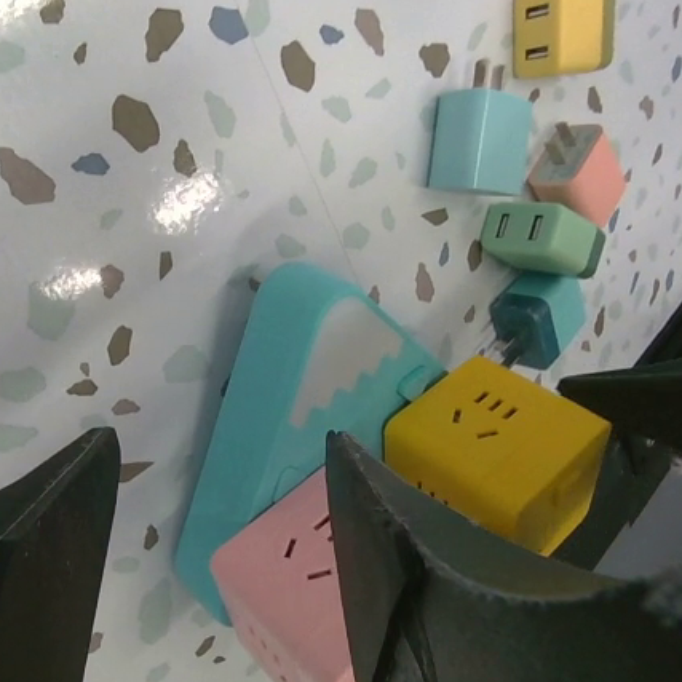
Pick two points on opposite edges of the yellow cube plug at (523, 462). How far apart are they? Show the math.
Actual size ≈ 7.4 cm
Endpoints: (411, 404), (591, 497)
Size in the image = √((591 − 411)² + (497 − 404)²) = 203 px
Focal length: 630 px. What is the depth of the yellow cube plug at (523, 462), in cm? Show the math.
Distance from the camera = focal length × actual size / size in the image = 630 × 7.4 / 203 = 23.0 cm
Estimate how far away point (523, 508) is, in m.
0.20
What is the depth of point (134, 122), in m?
0.20
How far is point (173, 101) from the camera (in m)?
0.21
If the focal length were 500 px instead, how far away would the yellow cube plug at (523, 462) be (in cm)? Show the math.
Distance from the camera = focal length × actual size / size in the image = 500 × 7.4 / 203 = 18.2 cm
